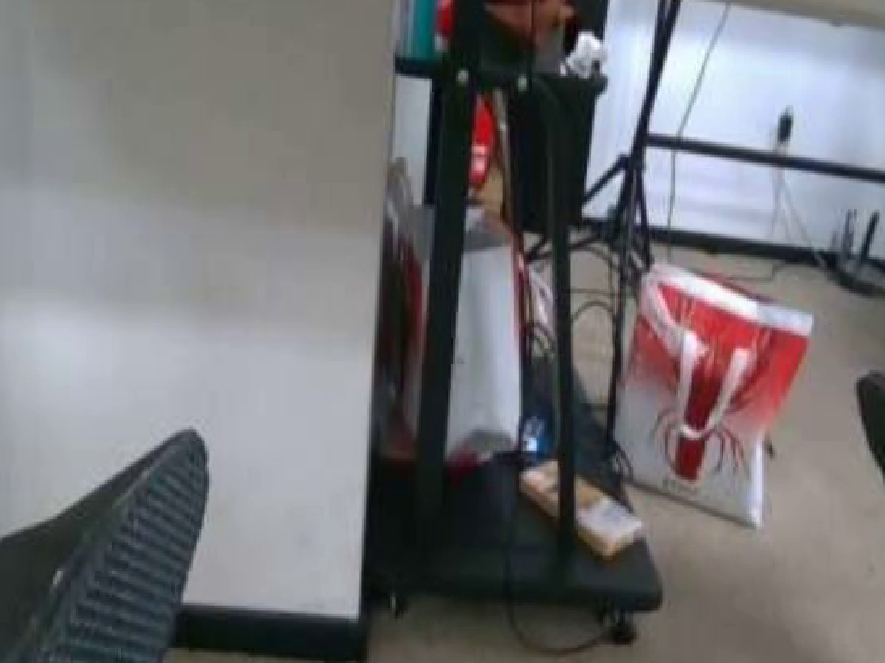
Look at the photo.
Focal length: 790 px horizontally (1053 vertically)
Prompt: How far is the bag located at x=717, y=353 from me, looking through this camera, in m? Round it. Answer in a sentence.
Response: In this image, the depth of the bag located at x=717, y=353 is roughly 1.4 m.

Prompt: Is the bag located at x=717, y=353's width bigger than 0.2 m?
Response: yep

